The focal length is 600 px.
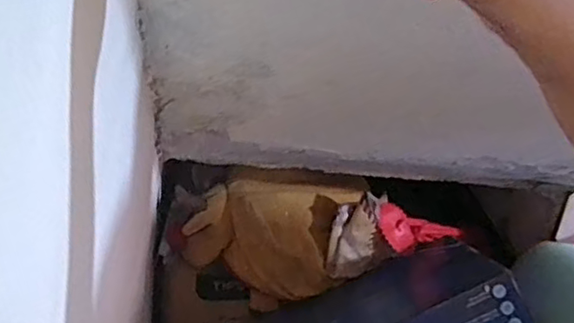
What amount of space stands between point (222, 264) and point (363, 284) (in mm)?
282

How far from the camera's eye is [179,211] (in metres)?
1.186

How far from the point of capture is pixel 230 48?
599 millimetres

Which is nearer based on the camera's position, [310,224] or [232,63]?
[232,63]

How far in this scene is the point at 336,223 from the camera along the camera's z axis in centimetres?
116.9

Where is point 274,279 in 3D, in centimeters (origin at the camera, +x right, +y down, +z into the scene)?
(-2.6, 22.1, 116.2)

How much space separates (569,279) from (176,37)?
0.682 m

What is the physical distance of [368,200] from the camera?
1.148 meters

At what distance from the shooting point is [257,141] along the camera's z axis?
0.930 metres

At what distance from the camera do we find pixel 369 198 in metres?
1.149

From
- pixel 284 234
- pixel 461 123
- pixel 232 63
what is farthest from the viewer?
pixel 284 234

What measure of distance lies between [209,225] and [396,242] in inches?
14.24

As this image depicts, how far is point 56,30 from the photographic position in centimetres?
30.0

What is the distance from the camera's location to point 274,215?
1162mm

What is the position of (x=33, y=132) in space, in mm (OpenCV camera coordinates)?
(-122, -14, 282)

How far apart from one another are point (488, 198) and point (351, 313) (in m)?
0.472

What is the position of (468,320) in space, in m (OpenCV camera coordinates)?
(0.269, 0.235, 0.936)

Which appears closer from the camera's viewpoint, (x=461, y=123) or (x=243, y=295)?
(x=461, y=123)

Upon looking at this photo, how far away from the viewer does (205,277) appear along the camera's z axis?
4.036 feet

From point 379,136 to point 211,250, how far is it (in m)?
0.443

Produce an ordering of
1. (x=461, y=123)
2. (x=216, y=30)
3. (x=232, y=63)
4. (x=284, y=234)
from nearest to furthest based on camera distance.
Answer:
1. (x=216, y=30)
2. (x=232, y=63)
3. (x=461, y=123)
4. (x=284, y=234)

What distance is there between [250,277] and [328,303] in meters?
0.169

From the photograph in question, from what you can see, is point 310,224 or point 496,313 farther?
point 310,224
